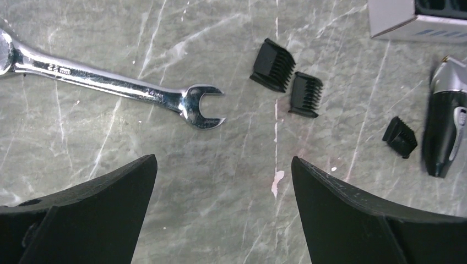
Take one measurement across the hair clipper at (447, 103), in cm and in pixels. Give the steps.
Real size ≈ 17.6 cm
Edge pixels: (438, 176), (454, 58)
Size in the image = sqrt((454 - 438)^2 + (176 - 58)^2) = 119 px
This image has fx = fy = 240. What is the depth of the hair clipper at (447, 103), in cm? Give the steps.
Distance from the camera = focal length * real size / size in the image = 240 * 17.6 / 119 = 35.5 cm
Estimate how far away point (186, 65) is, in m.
0.245
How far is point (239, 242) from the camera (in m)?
0.261
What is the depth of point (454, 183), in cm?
38.3
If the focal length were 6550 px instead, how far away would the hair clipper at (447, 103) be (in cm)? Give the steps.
Distance from the camera = focal length * real size / size in the image = 6550 * 17.6 / 119 = 968.7 cm
